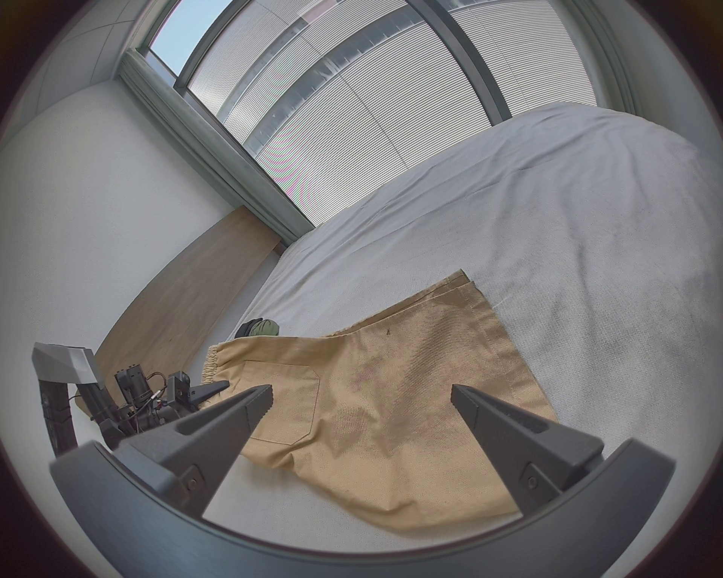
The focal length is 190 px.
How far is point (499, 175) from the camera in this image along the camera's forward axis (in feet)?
1.181

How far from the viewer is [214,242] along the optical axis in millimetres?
979

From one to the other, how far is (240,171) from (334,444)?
144.3 centimetres

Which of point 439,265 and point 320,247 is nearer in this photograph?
point 439,265

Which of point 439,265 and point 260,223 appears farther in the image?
point 260,223

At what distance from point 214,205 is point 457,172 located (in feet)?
4.810

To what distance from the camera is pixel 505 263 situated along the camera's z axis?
8.64 inches

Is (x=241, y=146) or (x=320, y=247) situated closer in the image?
(x=320, y=247)

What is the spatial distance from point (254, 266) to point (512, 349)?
130.5cm

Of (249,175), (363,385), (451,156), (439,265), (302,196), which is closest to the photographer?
(363,385)

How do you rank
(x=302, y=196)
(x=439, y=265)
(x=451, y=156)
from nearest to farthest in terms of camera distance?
(x=439, y=265)
(x=451, y=156)
(x=302, y=196)

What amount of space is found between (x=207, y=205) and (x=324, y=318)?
1.321m

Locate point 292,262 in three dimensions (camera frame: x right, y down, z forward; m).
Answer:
(-0.359, -0.139, 0.985)

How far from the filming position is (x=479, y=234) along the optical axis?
0.948 ft

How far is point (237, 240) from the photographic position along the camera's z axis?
3.636 feet

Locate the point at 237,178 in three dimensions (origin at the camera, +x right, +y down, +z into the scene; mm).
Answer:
(-806, -723, 1038)

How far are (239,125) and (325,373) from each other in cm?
159.3

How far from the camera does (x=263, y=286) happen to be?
1.028m

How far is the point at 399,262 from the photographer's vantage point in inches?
15.00

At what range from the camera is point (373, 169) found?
108.2 centimetres

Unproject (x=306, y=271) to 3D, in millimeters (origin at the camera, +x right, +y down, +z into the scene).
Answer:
(-201, -66, 713)

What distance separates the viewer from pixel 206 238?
944 mm

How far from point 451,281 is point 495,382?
0.445ft
